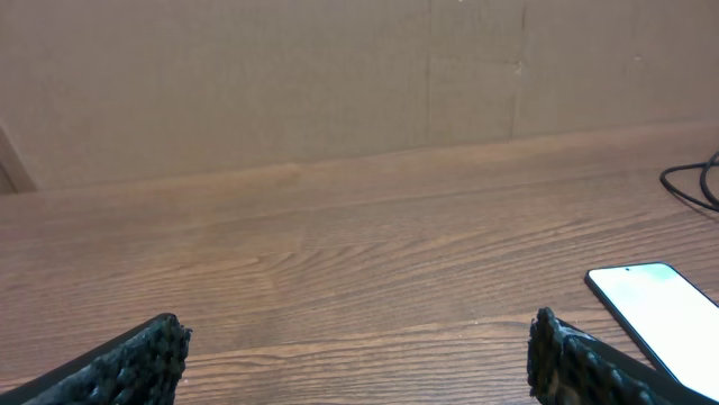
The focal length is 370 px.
- Give me the range from the camera to pixel (x=433, y=77). (in inches)
= 22.7
- What distance is pixel (x=30, y=262) from the camera at, in inches?
= 17.1
- I want to know how far pixel (x=289, y=160) is from the camera. (in inches)
= 24.6
- How far back from the lens is pixel (x=556, y=233), in inches?
= 15.5
- what is distance of pixel (x=360, y=17) to the camera
(in inches)
= 20.8
